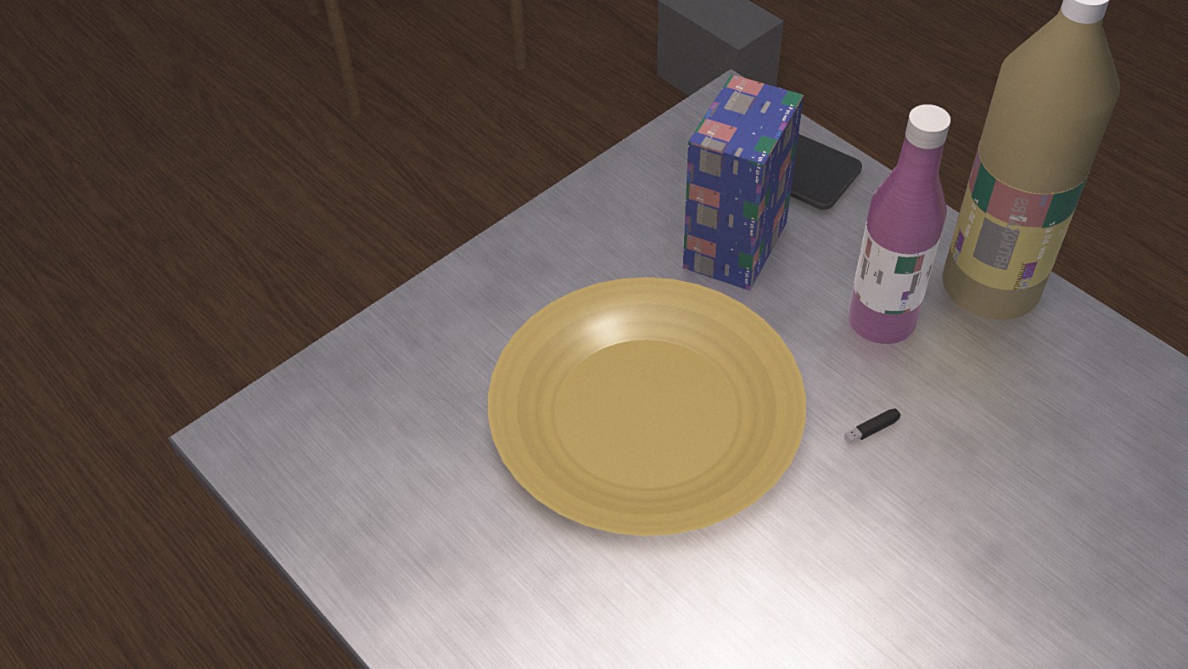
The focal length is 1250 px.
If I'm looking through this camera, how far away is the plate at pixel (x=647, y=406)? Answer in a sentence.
That's 1050 mm.

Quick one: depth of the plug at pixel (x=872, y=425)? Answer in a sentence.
That's 1024 mm.

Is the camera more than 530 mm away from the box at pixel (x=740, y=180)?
yes

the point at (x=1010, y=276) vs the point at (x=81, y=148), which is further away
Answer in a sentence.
The point at (x=81, y=148) is deeper.

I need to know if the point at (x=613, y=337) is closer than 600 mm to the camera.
no

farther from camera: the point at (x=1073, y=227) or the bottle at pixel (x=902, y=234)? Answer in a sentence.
It's the point at (x=1073, y=227).

